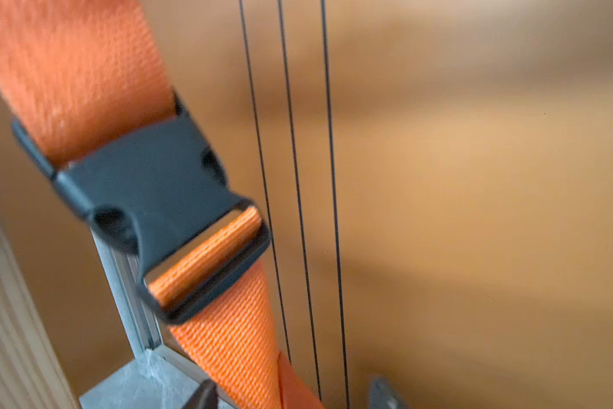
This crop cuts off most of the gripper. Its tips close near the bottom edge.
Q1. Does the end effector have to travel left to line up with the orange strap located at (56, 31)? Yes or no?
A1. Yes.

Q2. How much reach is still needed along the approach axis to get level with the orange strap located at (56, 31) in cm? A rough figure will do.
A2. ~2 centimeters.

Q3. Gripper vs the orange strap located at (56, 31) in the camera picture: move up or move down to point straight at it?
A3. Up.

